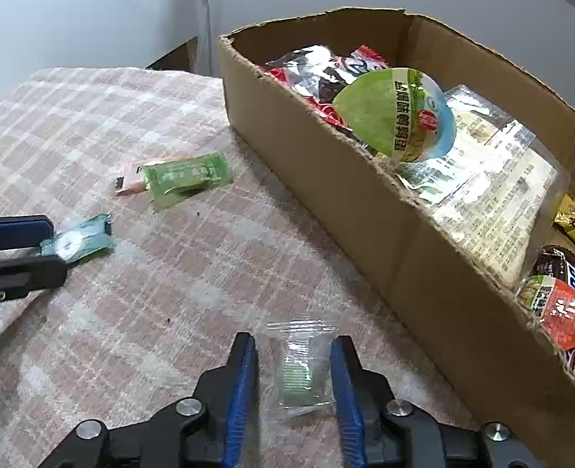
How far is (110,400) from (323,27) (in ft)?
0.788

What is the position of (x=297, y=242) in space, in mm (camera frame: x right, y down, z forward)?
(4, 4, 154)

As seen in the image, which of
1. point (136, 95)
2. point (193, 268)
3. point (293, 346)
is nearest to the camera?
point (293, 346)

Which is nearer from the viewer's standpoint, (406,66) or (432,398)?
(432,398)

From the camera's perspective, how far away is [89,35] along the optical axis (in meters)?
0.399

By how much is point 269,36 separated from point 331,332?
0.168 metres

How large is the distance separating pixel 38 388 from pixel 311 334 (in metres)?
0.126

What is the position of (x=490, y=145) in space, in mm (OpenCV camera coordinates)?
(98, -45, 137)

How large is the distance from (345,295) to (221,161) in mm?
102

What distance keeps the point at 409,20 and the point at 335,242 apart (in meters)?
0.198

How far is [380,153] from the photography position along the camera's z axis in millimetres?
119

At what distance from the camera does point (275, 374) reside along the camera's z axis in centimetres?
11.8

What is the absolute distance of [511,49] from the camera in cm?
40.6

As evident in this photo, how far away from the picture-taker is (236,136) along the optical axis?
0.201 m

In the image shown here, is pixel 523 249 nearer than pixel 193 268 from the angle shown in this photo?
Yes

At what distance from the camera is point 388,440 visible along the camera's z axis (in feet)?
0.215

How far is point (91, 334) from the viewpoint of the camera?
124mm

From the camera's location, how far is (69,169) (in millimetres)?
187

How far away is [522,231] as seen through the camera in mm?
111

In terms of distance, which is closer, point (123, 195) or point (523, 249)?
point (523, 249)

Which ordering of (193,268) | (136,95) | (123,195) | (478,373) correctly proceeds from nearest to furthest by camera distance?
(478,373), (193,268), (123,195), (136,95)

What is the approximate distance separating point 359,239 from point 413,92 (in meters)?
0.063

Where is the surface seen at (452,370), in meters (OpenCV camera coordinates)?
(0.062, 0.050, 0.106)
